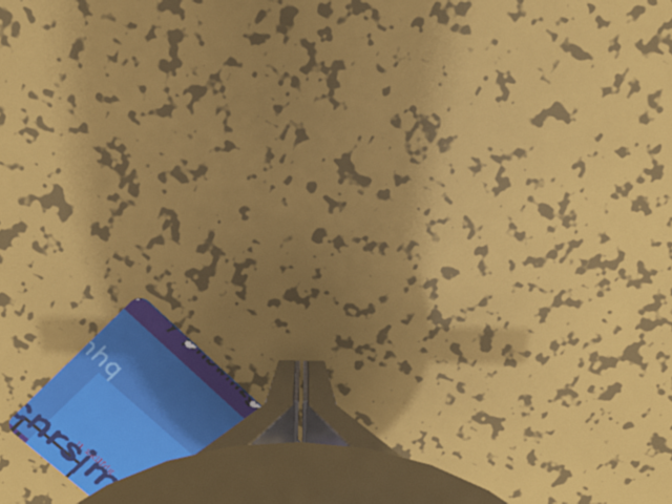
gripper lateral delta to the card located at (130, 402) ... Left by 4.5 centimeters.
